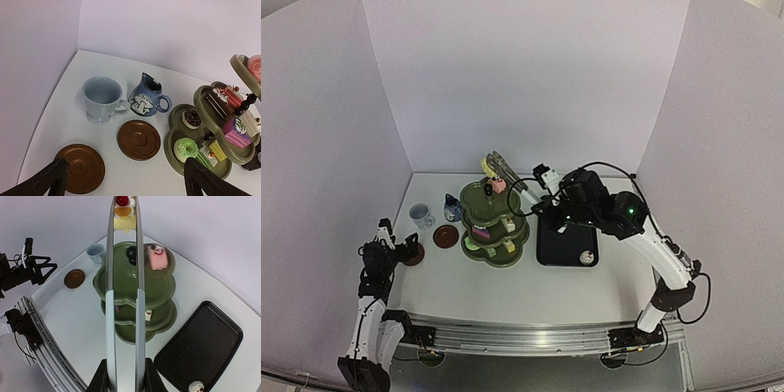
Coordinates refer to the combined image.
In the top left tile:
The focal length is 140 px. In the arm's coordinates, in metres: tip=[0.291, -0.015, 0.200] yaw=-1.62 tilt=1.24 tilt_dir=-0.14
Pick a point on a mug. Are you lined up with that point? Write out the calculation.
Mug: pixel (102, 98)
Spot straight below the gripper: (101, 190)
Error right in the image ~ -0.022 m
Error up in the image ~ 0.208 m
Image right, in the arm's axes = (cos(yaw), sin(yaw)) = (cos(-1.62), sin(-1.62)) = (-0.049, -0.999)
Image up, in the arm's axes = (-sin(yaw), cos(yaw)) = (0.999, -0.049)
Move = error right * image right + error up * image up = -0.022 * (-0.049, -0.999) + 0.208 * (0.999, -0.049) = (0.209, 0.012) m
Goal = tip + move = (0.291, -0.015) + (0.209, 0.012) = (0.500, -0.003) m
Length of the move = sqrt(0.209**2 + 0.012**2) = 0.209 m
Lined up (within 0.02 m)? 0.209 >= 0.02, so no
